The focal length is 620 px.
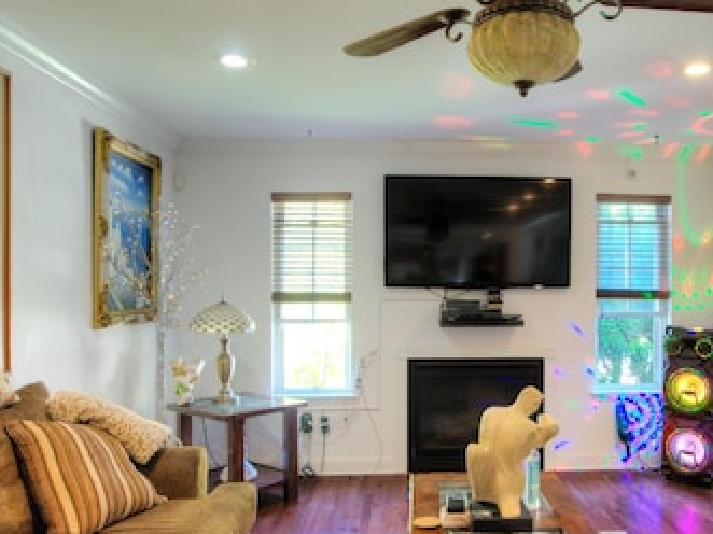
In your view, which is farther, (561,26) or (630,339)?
(630,339)

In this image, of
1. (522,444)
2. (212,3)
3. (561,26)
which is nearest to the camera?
(561,26)

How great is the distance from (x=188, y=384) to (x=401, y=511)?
1.58m

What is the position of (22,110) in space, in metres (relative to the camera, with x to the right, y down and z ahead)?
(-1.44, -0.68, 3.05)

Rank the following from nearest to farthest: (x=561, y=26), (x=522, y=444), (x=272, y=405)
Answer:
(x=561, y=26), (x=522, y=444), (x=272, y=405)

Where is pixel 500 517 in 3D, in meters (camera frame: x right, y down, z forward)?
(0.52, 0.89, 2.12)

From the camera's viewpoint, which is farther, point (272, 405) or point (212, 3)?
point (272, 405)

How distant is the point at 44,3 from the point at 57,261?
1.21 metres

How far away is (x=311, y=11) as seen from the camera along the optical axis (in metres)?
2.52

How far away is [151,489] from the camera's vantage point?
256cm

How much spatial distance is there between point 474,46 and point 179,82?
2.31 meters

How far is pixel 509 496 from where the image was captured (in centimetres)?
219

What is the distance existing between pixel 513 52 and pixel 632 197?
3475 millimetres

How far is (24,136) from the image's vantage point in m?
3.06

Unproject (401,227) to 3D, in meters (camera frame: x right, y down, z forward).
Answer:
(0.36, -0.29, 4.57)

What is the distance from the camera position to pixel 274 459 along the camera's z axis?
15.2ft

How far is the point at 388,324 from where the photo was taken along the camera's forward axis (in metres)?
4.64

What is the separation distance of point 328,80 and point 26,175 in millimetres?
1457

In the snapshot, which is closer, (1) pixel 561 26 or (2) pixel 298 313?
(1) pixel 561 26

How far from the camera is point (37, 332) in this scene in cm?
313

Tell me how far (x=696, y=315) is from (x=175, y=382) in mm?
3786

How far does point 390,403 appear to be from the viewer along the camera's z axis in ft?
15.1

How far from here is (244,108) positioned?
13.0 feet
